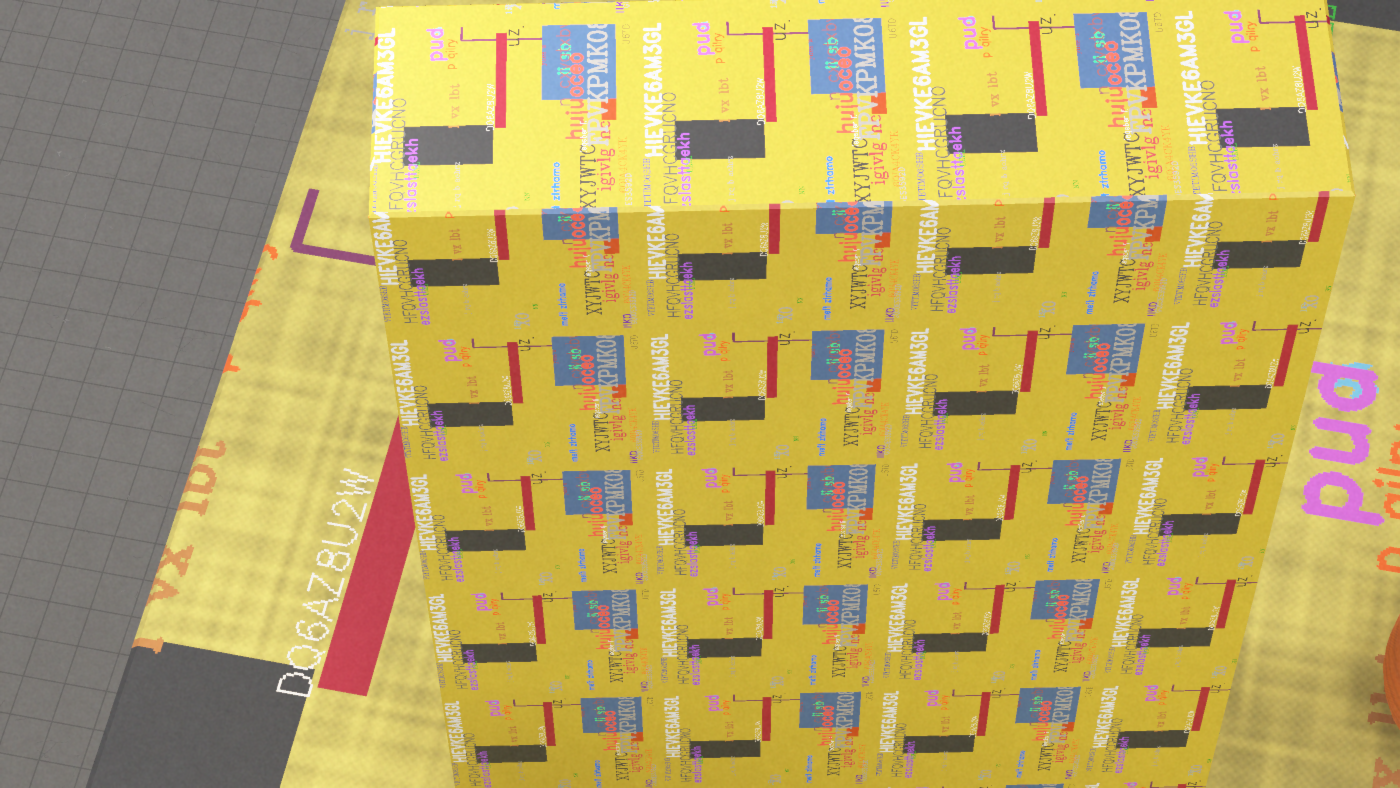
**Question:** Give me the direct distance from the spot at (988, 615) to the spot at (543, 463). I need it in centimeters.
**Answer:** Roughly 13 cm.

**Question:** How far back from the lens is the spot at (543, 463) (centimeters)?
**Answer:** I'd say 77 cm.

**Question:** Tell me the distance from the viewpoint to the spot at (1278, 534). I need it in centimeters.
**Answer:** About 97 cm.

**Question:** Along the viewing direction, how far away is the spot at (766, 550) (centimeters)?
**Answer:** Somewhere near 81 cm.

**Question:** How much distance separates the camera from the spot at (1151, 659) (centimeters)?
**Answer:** 86 cm or so.

